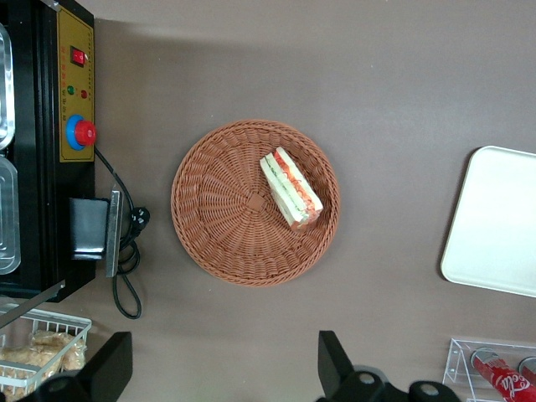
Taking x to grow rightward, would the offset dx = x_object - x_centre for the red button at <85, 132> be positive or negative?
negative
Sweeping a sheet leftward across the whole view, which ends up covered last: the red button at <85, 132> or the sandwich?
the red button
